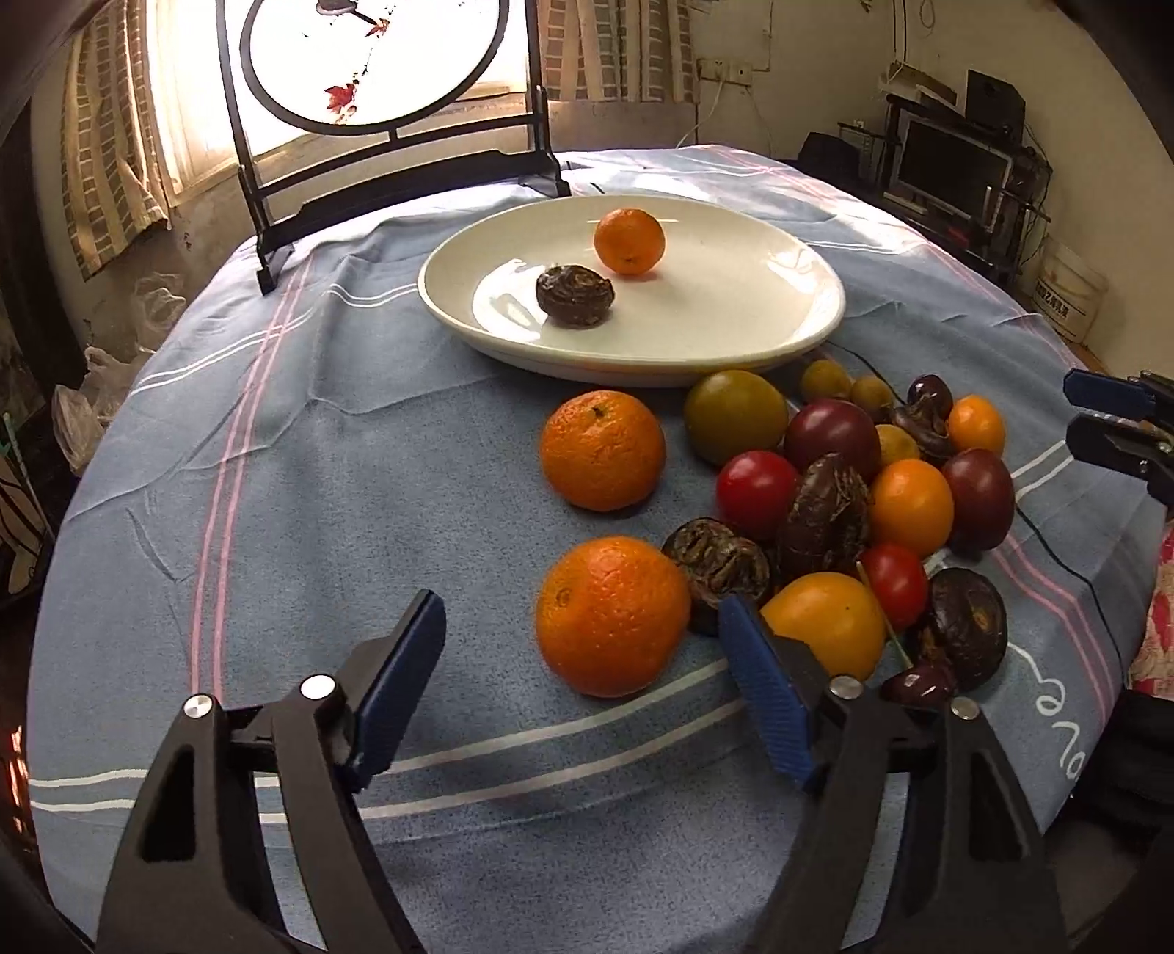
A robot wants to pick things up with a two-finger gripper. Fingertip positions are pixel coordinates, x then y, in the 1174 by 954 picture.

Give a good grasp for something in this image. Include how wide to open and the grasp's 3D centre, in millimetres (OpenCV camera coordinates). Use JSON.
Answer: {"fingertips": [[534, 583], [690, 682]], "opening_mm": 55, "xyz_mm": [8, 43, 123]}

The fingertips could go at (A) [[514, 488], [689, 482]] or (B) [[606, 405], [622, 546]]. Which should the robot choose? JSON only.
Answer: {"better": "A", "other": "blocked"}

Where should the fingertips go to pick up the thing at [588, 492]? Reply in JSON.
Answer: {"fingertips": [[512, 468], [689, 466]]}

